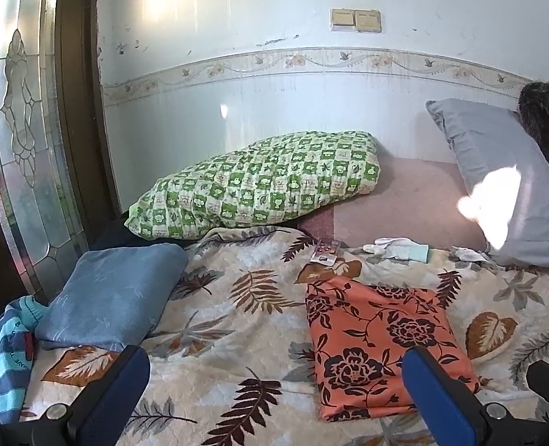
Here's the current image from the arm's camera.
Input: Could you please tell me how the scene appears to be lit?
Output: Daylight, with bright sunlit patches
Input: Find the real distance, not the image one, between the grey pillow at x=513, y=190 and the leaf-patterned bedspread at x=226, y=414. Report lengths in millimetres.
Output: approx 829 mm
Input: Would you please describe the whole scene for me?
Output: A bed or similar soft surface is covered with a cream, leaf-patterned spread, with several pillows and cloths resting on it. A green and white checked bundle lies at the back, and an orange-red floral cloth is spread near the front. Behind them is a pale wall with a decorative border, and a patterned glass panel stands on the left.
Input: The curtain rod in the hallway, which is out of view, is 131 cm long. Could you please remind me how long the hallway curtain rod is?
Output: The hallway curtain rod is 131 cm long.
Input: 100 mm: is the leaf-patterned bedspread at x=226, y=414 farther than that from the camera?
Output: yes
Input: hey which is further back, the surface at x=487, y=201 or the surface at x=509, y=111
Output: The surface at x=509, y=111 is farther.
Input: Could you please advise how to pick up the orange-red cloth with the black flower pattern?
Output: Pinch one edge and lift gently
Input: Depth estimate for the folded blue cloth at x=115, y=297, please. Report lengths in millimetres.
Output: 498 mm, roughly.
